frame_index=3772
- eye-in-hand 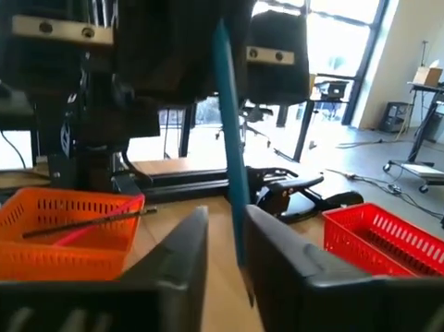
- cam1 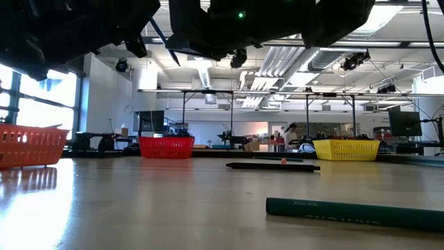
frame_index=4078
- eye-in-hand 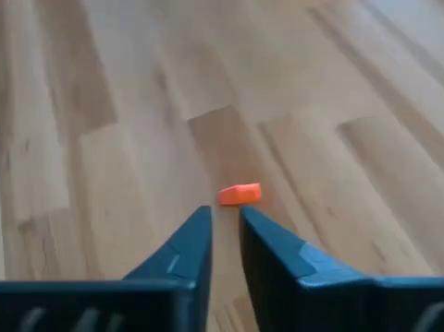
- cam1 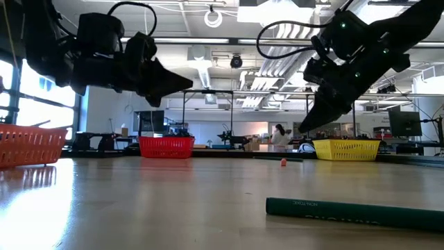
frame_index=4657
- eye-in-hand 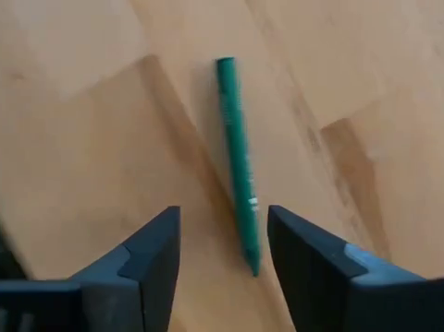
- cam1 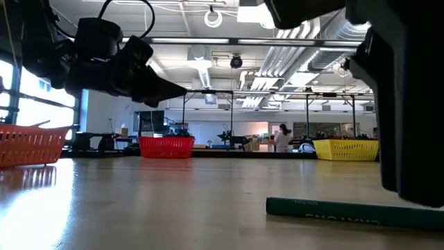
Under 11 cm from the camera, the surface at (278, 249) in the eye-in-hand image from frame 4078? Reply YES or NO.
YES
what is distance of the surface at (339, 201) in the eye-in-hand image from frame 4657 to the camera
12.5 cm
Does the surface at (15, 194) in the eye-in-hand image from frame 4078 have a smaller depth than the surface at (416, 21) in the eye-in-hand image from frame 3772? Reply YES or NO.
YES
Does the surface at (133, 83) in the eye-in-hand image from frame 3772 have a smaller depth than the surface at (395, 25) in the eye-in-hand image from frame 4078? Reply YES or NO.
YES
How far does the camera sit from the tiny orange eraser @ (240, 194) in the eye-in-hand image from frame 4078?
18.2 cm
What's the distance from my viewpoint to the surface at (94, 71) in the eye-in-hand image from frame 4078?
23.0 cm
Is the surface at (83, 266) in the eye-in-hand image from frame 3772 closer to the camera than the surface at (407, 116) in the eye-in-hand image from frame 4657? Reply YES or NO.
NO
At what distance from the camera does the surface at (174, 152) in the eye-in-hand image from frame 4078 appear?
19.8 cm
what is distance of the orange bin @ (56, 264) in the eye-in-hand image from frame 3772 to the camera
28.1 cm
